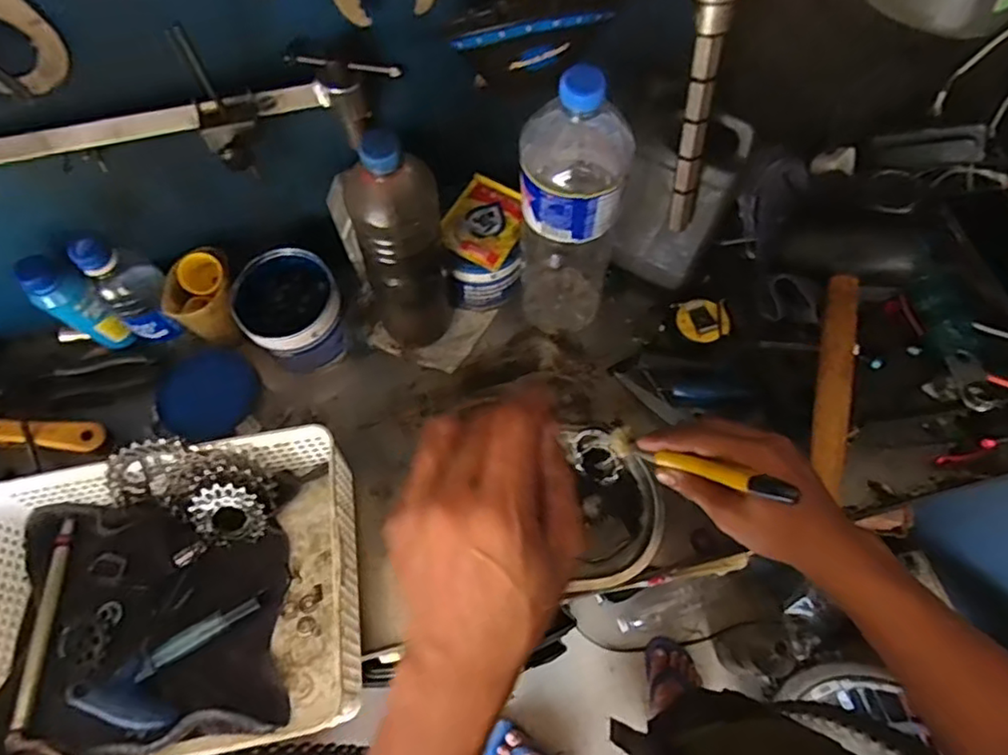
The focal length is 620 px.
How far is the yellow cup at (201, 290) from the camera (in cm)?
64.1
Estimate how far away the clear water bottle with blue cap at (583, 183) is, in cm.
55.4
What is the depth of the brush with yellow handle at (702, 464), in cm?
47.1
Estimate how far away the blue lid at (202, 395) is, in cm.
66.5
